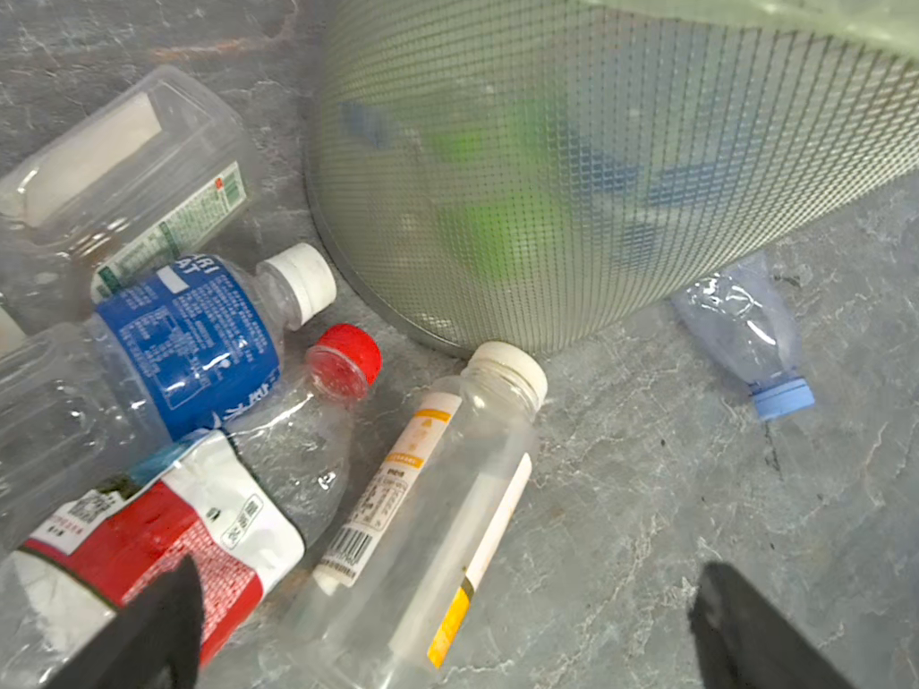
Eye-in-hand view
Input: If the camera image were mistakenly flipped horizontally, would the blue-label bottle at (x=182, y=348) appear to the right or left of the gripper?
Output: right
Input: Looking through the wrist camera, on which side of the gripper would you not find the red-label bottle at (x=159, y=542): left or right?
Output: right
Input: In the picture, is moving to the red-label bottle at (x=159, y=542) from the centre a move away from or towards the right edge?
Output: away from
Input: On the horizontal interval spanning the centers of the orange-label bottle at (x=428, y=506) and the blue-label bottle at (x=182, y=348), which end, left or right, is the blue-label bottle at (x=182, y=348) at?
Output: left
